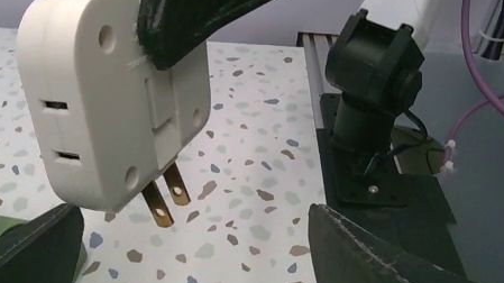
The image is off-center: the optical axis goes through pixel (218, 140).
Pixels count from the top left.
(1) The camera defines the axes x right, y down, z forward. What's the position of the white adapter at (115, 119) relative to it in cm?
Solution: [-2.4, -0.5, 10.4]
